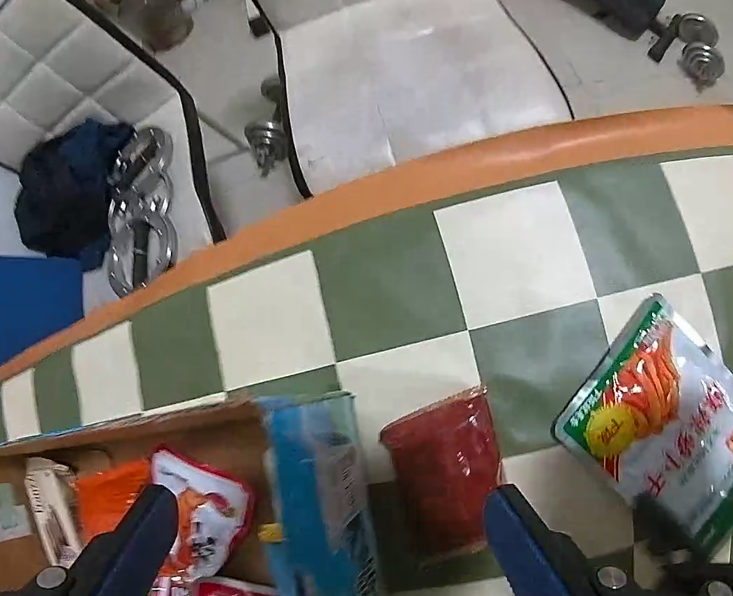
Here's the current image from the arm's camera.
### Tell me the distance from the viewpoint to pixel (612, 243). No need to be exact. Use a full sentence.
The camera is separated from pixel (612, 243) by 22 cm.

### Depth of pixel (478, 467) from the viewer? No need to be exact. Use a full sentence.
From where the picture was taken, pixel (478, 467) is about 21 cm away.

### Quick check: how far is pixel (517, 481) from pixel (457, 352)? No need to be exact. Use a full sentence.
Pixel (517, 481) and pixel (457, 352) sit about 8 cm from each other.

